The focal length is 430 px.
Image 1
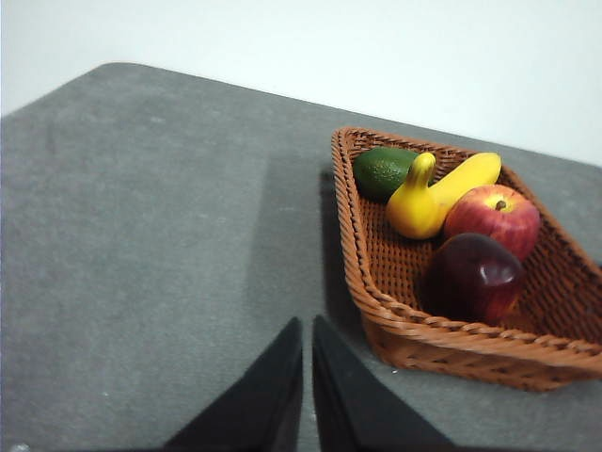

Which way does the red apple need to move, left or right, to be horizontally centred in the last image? left
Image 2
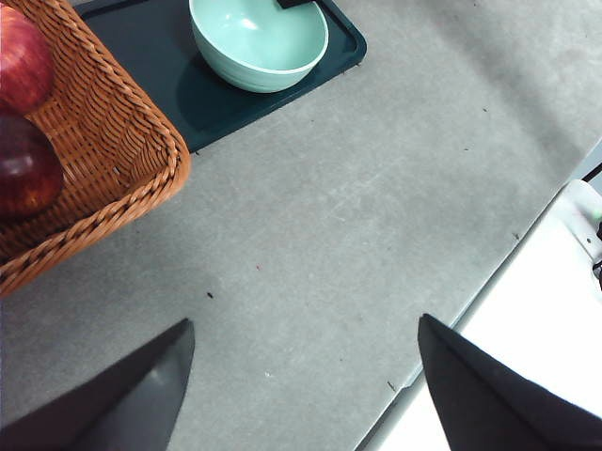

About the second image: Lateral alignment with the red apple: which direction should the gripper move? left
